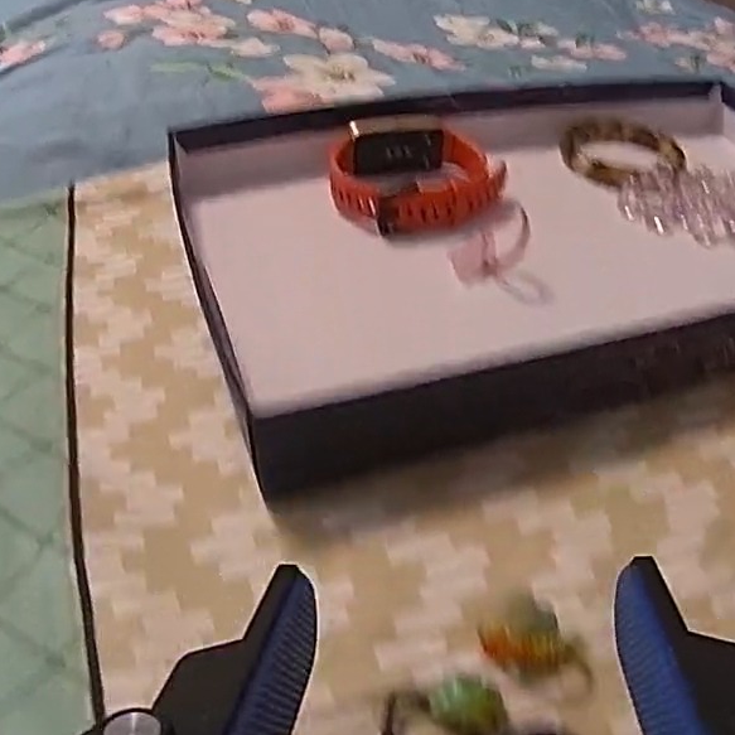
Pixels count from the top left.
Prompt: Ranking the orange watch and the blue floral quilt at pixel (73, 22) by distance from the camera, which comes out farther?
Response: The blue floral quilt is further away.

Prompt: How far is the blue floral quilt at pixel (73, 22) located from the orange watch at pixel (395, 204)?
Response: I get 61.1 cm.

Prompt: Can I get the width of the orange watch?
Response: About 7.1 cm.

